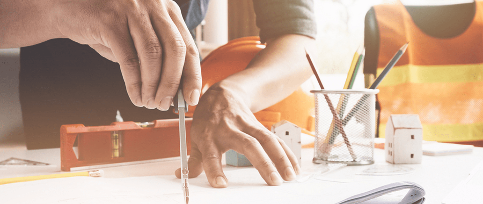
**Which would the camera see as farther away: the yellow pencil at (342, 95) or the orange hard hat at (239, 62)?**
The orange hard hat

**What is the distance between the camera and the small white house model at (404, 139)? [mm]**
700 mm

**How far into the scene is the wire mesh cup at (344, 126), counting from the camera? [mm]**
708 mm

**What depth would a depth sensor at the camera report for the orange spirit level at (120, 143)? [mm]**
718 mm

**What depth would a depth sensor at the camera report for point (133, 127)? [mm]**
714 mm

**What distance separates point (215, 119) from the camera? [mm]**
669 mm

